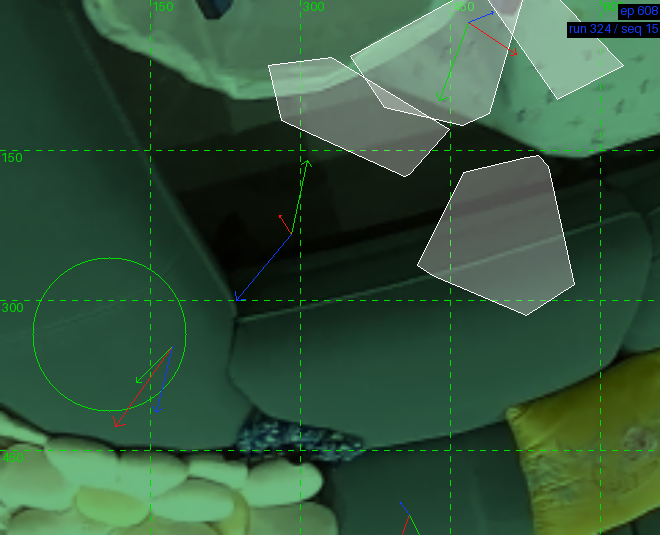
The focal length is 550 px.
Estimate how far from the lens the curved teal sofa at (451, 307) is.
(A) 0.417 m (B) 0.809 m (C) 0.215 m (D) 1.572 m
B
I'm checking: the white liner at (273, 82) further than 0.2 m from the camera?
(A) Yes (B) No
A
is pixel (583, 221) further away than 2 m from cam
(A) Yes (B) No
B
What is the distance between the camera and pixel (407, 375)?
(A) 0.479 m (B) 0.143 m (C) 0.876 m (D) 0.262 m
C
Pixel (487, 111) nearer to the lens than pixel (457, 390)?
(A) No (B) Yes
B
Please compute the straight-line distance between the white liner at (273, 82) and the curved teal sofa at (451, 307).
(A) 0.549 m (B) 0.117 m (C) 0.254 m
A
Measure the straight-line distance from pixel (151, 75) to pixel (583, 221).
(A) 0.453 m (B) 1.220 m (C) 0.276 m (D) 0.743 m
D
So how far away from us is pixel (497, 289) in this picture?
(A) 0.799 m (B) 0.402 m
A
